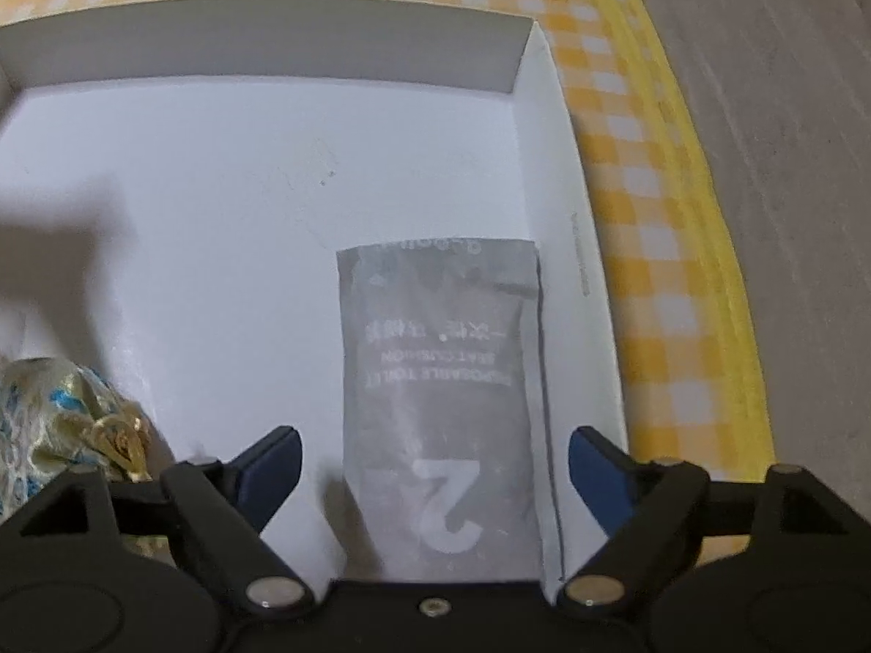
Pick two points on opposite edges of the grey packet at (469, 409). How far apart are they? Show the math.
Real size ≈ 6.8 cm
Endpoints: (344, 412), (543, 408)
Size in pixels = √((543 - 344)² + (412 - 408)²) = 199 px
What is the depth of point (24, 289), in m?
0.187
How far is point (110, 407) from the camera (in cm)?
14.4
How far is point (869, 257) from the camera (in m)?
0.264
